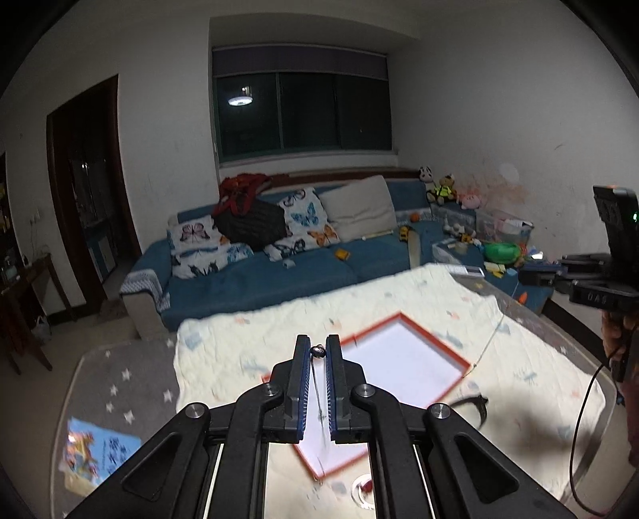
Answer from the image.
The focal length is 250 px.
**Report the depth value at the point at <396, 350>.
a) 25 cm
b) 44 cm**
b)

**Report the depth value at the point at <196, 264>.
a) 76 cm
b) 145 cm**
b)

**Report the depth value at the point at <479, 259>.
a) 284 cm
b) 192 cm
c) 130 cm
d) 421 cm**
c)

